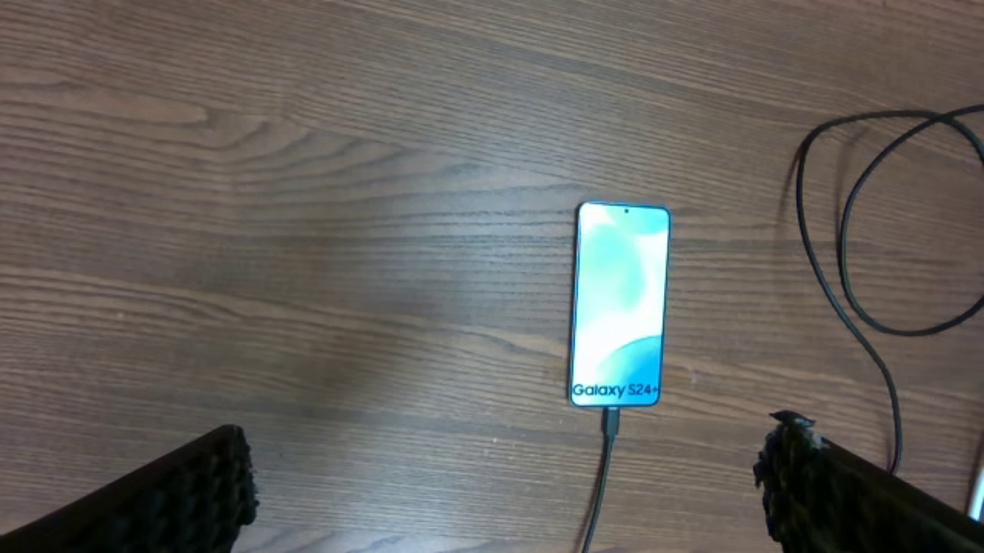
the phone @ [623, 231] L/R: Right.
